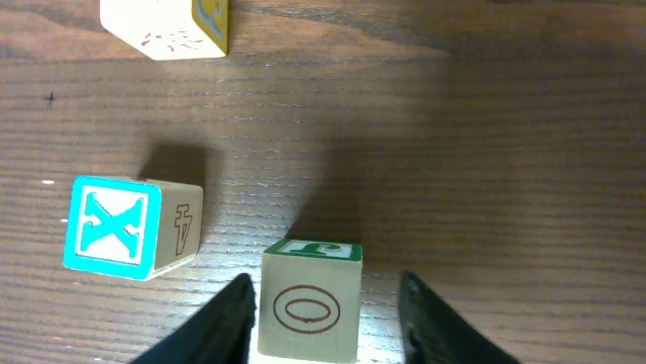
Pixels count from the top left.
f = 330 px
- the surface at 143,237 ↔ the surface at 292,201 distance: 51 millimeters
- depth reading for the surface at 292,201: 125 millimeters
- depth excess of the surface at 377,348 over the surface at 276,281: 32 millimeters
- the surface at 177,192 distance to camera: 108 millimeters
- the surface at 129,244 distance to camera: 99 millimeters
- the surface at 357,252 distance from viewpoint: 101 millimeters
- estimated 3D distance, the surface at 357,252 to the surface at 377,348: 45 millimeters
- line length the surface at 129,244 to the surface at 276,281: 48 millimeters
